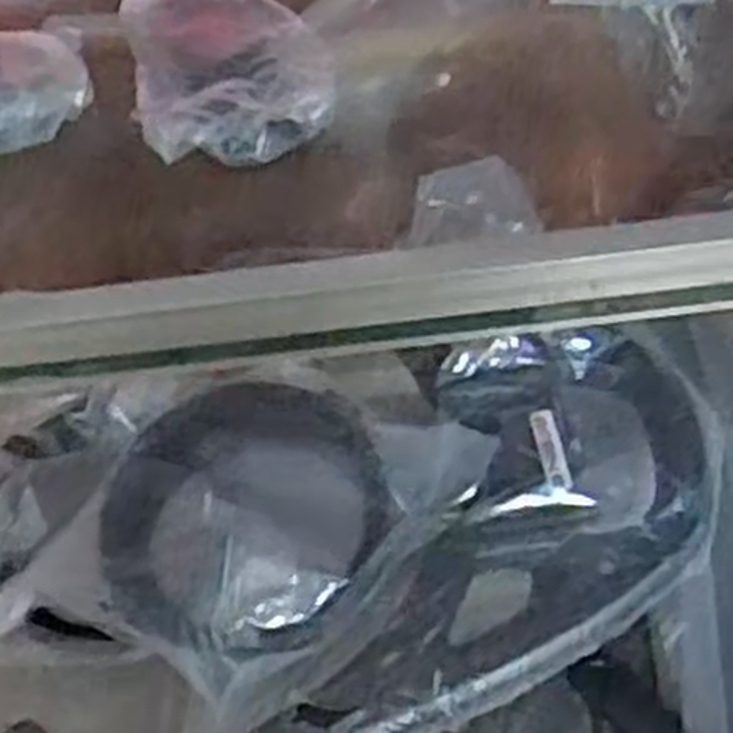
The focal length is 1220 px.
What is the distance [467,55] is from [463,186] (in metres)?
0.148

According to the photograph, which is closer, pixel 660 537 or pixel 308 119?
pixel 308 119

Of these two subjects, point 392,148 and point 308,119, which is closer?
point 308,119

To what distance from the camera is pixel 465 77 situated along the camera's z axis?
2.836 feet

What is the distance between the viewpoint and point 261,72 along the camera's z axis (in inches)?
15.01

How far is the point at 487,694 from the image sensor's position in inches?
22.33

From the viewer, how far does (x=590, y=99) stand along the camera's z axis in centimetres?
83.8

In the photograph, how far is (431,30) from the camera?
86.4 centimetres

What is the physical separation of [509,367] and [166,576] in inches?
8.45

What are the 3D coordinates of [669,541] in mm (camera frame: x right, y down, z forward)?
(148, 85, 600)

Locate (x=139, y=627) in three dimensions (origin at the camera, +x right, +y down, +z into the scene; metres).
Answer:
(-0.111, 0.128, 0.604)

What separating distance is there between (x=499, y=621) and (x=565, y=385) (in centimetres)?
13.9

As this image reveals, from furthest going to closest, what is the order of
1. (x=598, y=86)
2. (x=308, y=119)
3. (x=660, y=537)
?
1. (x=598, y=86)
2. (x=660, y=537)
3. (x=308, y=119)

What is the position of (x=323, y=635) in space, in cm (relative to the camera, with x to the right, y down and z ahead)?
(-2.1, 13.4, 61.5)

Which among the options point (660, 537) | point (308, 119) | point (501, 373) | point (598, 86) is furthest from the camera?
point (598, 86)

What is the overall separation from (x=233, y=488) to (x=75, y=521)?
0.089 metres

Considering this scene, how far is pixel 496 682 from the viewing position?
0.569 meters

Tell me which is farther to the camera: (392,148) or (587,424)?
(392,148)

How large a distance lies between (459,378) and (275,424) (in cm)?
10.8

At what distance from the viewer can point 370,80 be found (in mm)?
880

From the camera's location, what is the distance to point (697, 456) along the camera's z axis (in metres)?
0.650

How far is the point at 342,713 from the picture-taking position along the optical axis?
22.15 inches

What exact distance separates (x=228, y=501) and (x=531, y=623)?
195 mm
